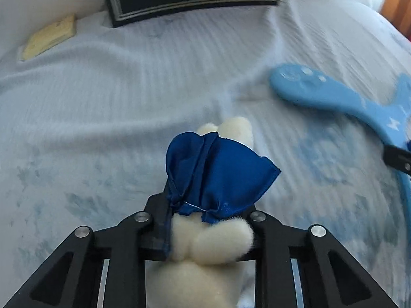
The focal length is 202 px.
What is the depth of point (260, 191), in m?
0.08
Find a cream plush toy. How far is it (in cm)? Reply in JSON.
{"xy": [204, 268], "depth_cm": 6.8}
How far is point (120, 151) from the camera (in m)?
0.14
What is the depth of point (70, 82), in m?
0.18
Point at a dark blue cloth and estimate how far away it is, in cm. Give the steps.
Pixel: (221, 171)
Endpoints: (206, 222), (230, 138)
Apparent size = √((230 - 206)² + (222 - 138)²) = 87 px
Actual size ≈ 3.8 cm
Distance from the camera = focal length · actual size / apparent size = 202 · 3.8 / 87 = 8.8 cm
